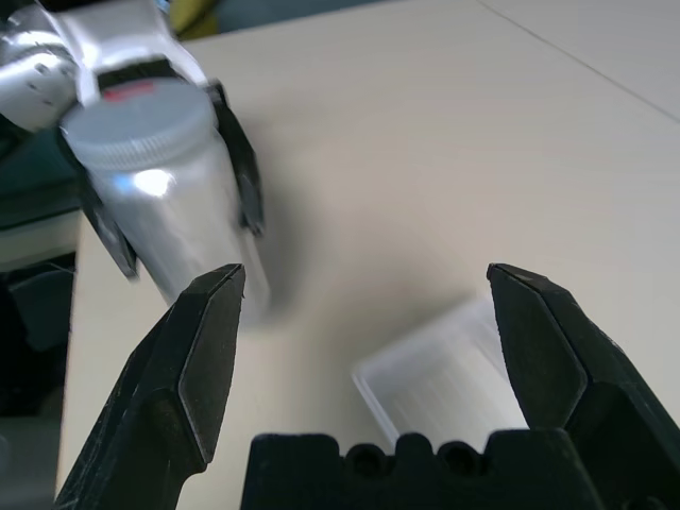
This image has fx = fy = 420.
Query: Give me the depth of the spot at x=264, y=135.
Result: around 473 millimeters
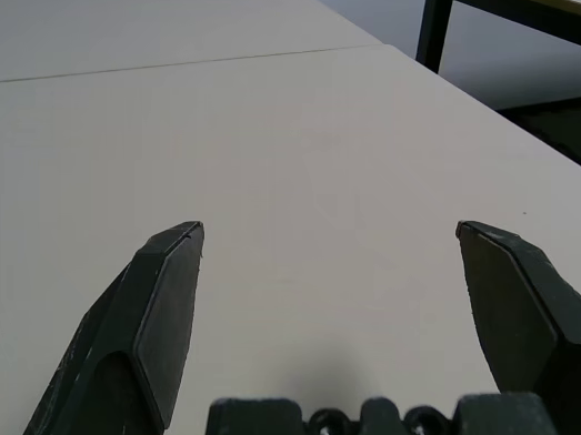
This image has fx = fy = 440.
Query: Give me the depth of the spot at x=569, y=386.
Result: around 79 millimeters
